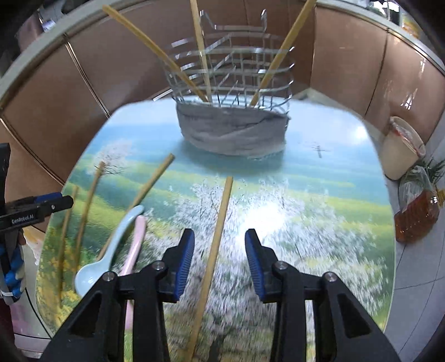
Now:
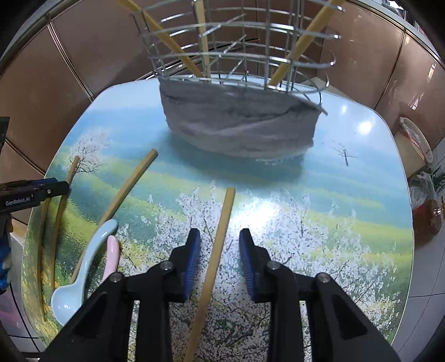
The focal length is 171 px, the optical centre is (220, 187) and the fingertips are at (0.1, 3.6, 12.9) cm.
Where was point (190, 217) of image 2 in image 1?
[201, 198]
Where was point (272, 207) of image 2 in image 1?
[260, 188]
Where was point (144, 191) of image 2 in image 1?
[165, 183]
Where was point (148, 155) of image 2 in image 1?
[167, 158]
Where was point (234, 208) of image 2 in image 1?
[232, 191]
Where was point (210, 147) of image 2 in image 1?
[214, 149]
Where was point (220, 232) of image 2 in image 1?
[222, 207]
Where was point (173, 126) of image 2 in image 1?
[186, 135]
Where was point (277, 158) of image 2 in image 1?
[262, 154]
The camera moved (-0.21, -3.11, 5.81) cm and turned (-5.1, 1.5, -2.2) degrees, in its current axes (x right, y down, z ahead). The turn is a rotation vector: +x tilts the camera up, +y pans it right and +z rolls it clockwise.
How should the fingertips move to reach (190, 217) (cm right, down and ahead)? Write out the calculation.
Same point in image 1: (201, 198)
Lens distortion: small
Without the rotation = (201, 198) rotated by (5.1, -1.5, 2.2) degrees = (196, 182)
Disparity in y = 182 - 217 = -35 px
Pixels from centre = 182 - 187 = -5 px
Depth = (focal length × move down - pixels from centre × move ahead) / disparity = (171 × (-3.11) - (-5) × 5.81) / (-35) = (-531.81 - (-29.05)) / (-35) = -502.76 / (-35) = 14.4 cm
Right of the camera = (x - centre x) × depth / focal length = (190 - 220) × 14.4 / 171 = -2.5 cm
Down from the camera = (y - centre y) × depth / focal length = (217 - 187) × 14.4 / 171 = 2.5 cm
From the fingertips = (right, down, depth) - fingertips = (-2.5, 2.5, 14.4) - (0.1, 3.6, 12.9) = (-2.6, -1.1, 1.5) cm
Would closing now pinch that exact spot? no
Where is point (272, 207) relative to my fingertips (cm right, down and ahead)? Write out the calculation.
Same point in image 1: (260, 188)
Lens distortion: small
Without the rotation = (260, 188) rotated by (5.1, -1.5, 2.2) degrees = (256, 174)
Disparity in y = 174 - 207 = -33 px
Pixels from centre = 174 - 187 = -13 px
Depth = (focal length × move down - pixels from centre × move ahead) / disparity = (171 × (-3.11) - (-13) × 5.81) / (-33) = (-531.81 - (-75.53)) / (-33) = -456.28 / (-33) = 13.8 cm
Right of the camera ≈ 4.4 cm
Down from the camera ≈ 1.6 cm
From the fingertips = (right, down, depth) - fingertips = (4.4, 1.6, 13.8) - (0.1, 3.6, 12.9) = (4.3, -2.0, 0.9) cm
Would closing now pinch that exact spot? maybe
